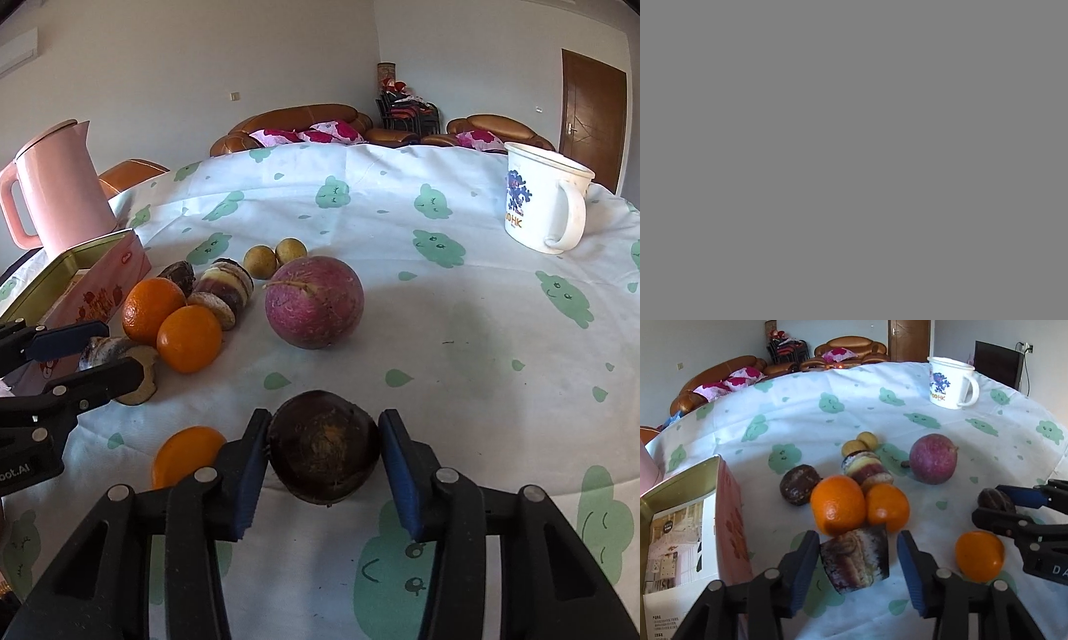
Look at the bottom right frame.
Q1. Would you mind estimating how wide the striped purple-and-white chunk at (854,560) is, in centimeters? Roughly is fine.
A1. 4

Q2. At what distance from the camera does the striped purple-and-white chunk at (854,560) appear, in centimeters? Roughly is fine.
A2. 10

